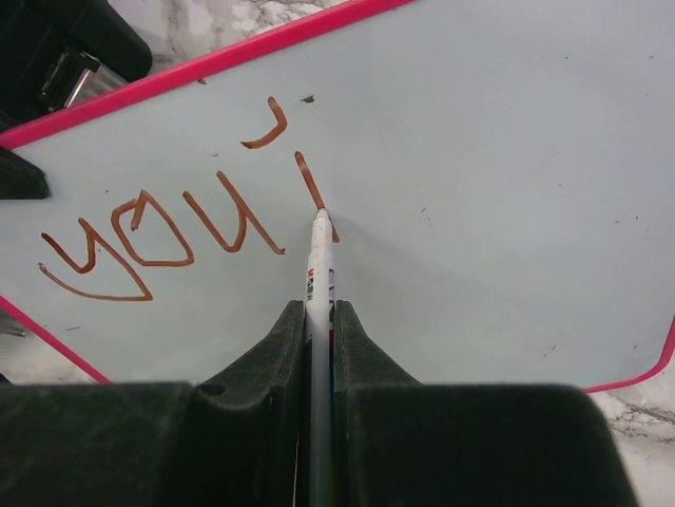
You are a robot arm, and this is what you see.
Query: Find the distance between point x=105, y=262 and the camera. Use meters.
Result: approx. 0.193 m
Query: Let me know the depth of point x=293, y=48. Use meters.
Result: approx. 0.137 m
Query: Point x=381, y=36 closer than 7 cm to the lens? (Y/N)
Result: N
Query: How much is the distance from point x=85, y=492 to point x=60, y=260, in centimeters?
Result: approx. 19.4 cm
